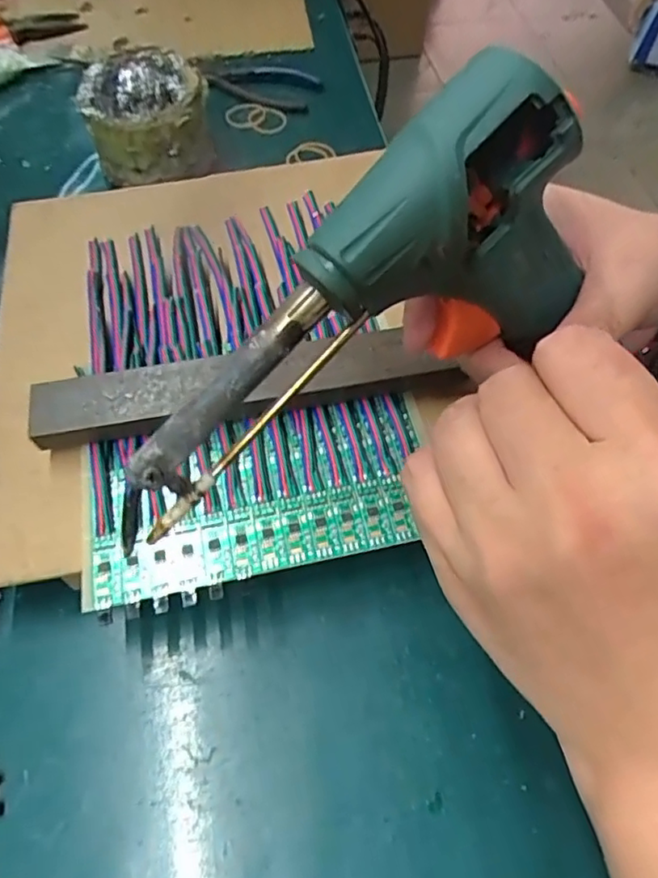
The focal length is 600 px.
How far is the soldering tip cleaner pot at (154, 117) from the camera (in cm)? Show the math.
Edge pixels: (75, 103), (206, 103)
Real size ≈ 9.2 cm
Size in pixels = 206 - 75 = 131 px
Depth = focal length × real size / size in pixels = 600 × 9.2 / 131 = 42.1 cm
